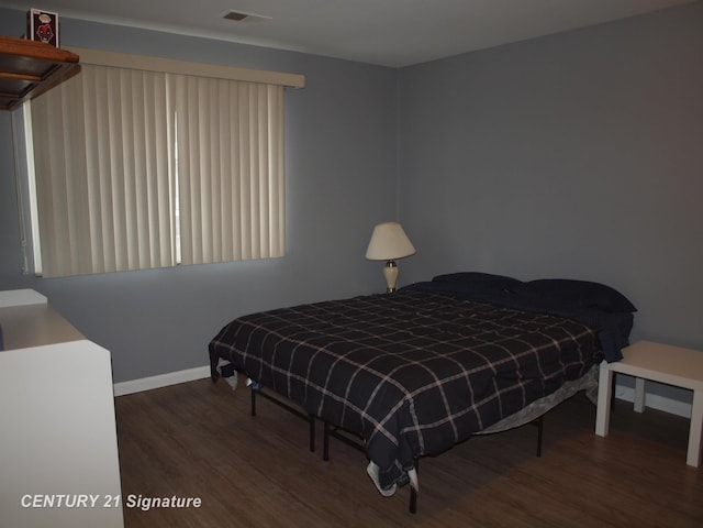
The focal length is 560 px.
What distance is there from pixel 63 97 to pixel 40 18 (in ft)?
4.84

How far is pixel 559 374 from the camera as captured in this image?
298 centimetres

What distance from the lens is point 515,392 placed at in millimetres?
2748

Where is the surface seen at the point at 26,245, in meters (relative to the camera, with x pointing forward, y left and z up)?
(3.49, 2.02, 0.11)

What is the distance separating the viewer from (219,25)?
3.70 m

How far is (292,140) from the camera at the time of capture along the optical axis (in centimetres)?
454

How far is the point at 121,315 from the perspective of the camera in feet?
12.7

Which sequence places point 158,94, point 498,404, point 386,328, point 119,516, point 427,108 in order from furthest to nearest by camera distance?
point 427,108
point 158,94
point 386,328
point 498,404
point 119,516

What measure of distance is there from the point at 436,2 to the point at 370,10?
403mm

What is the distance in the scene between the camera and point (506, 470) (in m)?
2.87

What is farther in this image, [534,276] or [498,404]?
[534,276]

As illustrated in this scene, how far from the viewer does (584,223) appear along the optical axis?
391 cm

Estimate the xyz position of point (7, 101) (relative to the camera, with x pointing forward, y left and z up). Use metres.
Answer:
(2.95, 1.81, 0.85)

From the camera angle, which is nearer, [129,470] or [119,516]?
[119,516]

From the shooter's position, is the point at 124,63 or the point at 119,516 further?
the point at 124,63

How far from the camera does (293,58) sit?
14.7 ft

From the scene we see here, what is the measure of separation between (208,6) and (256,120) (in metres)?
1.10

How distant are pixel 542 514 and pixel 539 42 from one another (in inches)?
125

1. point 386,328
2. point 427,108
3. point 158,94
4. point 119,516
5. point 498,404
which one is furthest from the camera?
point 427,108

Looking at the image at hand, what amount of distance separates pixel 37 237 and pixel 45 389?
5.93 ft

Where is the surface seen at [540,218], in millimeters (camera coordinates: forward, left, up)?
(4172, -1410, 339)

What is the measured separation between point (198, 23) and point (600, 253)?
3.09 meters

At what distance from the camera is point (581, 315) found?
339cm
